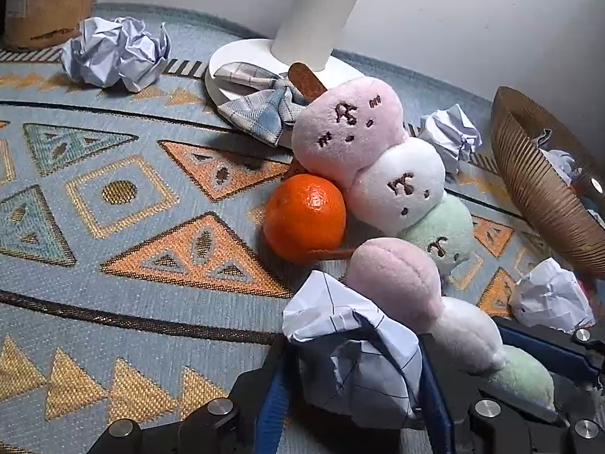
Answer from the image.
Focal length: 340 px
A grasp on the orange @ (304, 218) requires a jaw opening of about 3.7 cm.
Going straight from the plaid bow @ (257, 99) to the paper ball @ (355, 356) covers 15.4 cm.
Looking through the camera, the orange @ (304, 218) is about 13.7 cm away.
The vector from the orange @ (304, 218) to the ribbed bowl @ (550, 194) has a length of 20.1 cm.
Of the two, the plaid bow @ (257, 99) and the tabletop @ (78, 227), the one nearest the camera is the tabletop.
